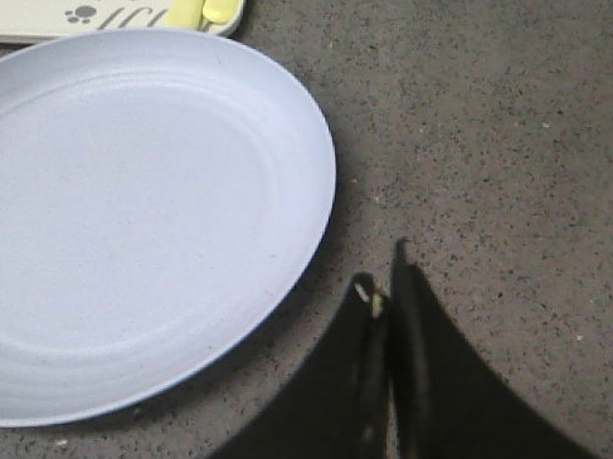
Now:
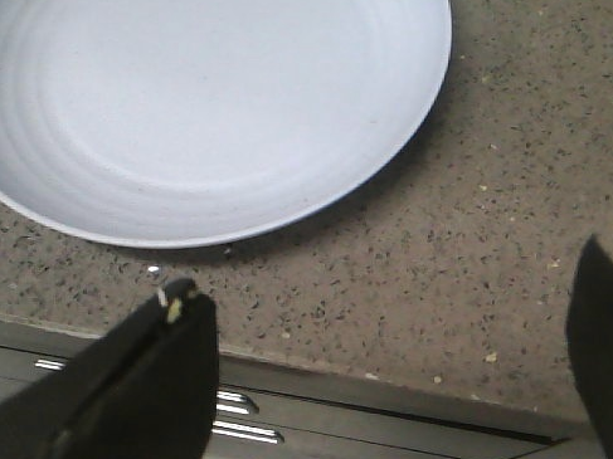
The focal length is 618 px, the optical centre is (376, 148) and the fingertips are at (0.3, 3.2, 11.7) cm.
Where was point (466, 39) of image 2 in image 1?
[356, 164]
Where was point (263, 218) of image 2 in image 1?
[169, 372]
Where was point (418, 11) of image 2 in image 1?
[306, 146]
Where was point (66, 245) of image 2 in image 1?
out of view
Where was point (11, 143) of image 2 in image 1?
out of view
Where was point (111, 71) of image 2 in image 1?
[8, 245]
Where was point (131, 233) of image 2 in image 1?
[32, 411]
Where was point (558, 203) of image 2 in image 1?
[456, 308]
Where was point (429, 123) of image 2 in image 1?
[328, 248]
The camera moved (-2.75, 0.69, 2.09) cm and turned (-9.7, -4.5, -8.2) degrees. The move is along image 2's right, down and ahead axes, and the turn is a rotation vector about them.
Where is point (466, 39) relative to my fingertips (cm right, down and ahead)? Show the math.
Same point in image 1: (356, 164)
Lens distortion: small
Without the rotation = (356, 164) rotated by (9.7, 4.5, 8.2) degrees = (410, 59)
Parallax in x = 410 - 466 = -56 px
Pixels from centre = 410 - 376 = 34 px
Depth = (focal length * move right - pixels from centre * move ahead) / parallax = (618 * (-2.75) - 34 * 2.09) / (-56) = (-1699.5 - 71.06) / (-56) = -1770.56 / (-56) = 31.6 cm
Right of the camera = (x - centre x) * depth / focal length = (466 - 376) * 31.6 / 618 = 4.6 cm
Down from the camera = (y - centre y) * depth / focal length = (39 - 148) * 31.6 / 618 = -5.6 cm
From the fingertips = (right, down, depth) - fingertips = (4.6, -5.6, 31.6) - (0.3, 3.2, 11.7) = (4.3, -8.8, 19.9) cm
Would closing now pinch that exact spot? no
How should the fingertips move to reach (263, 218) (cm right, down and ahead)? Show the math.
Same point in image 1: (169, 372)
Lens distortion: small
Without the rotation = (169, 372) rotated by (9.7, 4.5, 8.2) degrees = (208, 230)
Parallax in x = 208 - 263 = -55 px
Pixels from centre = 208 - 376 = -168 px
Depth = (focal length * move right - pixels from centre * move ahead) / parallax = (618 * (-2.75) - (-168) * 2.09) / (-55) = (-1699.5 - (-351.12)) / (-55) = -1348.38 / (-55) = 24.5 cm
Right of the camera = (x - centre x) * depth / focal length = (263 - 376) * 24.5 / 618 = -4.5 cm
Down from the camera = (y - centre y) * depth / focal length = (218 - 148) * 24.5 / 618 = 2.8 cm
From the fingertips = (right, down, depth) - fingertips = (-4.5, 2.8, 24.5) - (0.3, 3.2, 11.7) = (-4.8, -0.4, 12.8) cm
Would closing now pinch that exact spot? no
